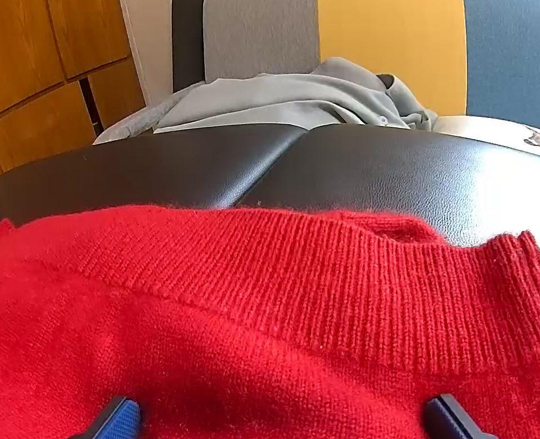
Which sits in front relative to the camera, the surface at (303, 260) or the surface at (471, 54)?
The surface at (303, 260) is closest.
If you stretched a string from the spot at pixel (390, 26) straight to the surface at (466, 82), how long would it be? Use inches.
I get 9.2 inches.
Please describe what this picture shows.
The picture shows a red ribbed knit garment in front of the gripper on a dark padded surface, with a crumpled grey cloth, wooden panels and a multicoloured backdrop behind it.
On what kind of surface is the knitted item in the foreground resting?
The knitted item is resting on a padded surface that resembles leather.
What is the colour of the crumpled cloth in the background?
Light grey
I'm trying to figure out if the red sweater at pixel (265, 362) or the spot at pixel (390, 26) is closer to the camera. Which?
The red sweater, I think.
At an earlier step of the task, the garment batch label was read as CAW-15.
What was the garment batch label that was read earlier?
The garment batch label was CAW-15.
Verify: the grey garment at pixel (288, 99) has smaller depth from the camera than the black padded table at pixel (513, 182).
no
